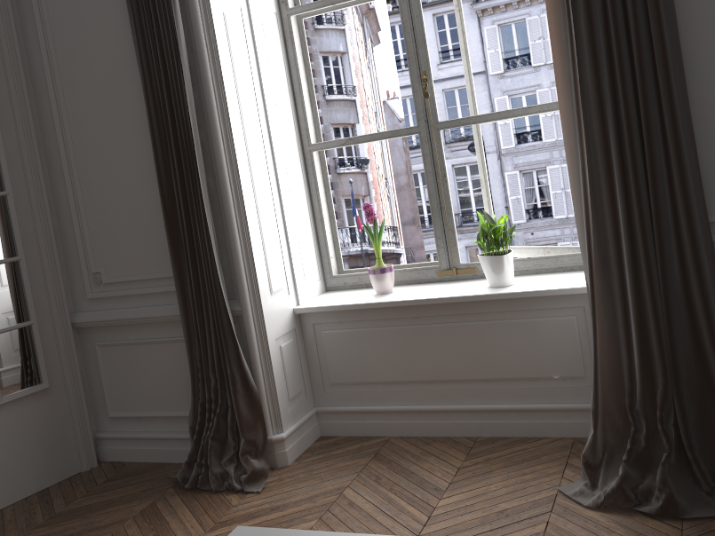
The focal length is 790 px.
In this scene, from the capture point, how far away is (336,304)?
3924 mm

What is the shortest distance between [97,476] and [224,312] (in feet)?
3.83

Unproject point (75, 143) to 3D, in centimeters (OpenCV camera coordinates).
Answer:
(-146, -64, 398)

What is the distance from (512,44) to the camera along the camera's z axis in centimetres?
649

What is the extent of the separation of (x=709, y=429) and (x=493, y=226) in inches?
50.4

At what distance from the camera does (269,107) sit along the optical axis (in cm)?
393

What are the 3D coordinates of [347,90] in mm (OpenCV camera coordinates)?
(-86, -1586, 6906)

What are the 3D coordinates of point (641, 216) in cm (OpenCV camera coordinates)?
(102, -19, 285)

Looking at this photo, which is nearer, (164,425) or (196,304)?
(196,304)

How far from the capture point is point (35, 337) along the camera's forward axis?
13.0 ft

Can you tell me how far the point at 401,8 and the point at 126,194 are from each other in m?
1.67

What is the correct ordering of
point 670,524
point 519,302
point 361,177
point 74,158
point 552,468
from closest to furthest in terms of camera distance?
point 670,524 → point 552,468 → point 519,302 → point 74,158 → point 361,177

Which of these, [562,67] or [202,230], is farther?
[202,230]

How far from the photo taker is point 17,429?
3.88 metres

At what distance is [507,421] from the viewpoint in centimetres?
375

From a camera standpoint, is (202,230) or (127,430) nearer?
(202,230)

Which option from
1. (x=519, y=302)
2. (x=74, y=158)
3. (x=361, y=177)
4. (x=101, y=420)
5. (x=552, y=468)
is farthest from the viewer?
(x=361, y=177)

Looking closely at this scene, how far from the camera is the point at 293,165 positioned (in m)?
4.12

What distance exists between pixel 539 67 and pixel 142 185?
3861mm

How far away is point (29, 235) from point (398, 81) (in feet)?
12.5

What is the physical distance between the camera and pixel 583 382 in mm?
3596

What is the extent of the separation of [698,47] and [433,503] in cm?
199

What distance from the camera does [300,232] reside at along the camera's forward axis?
4130mm
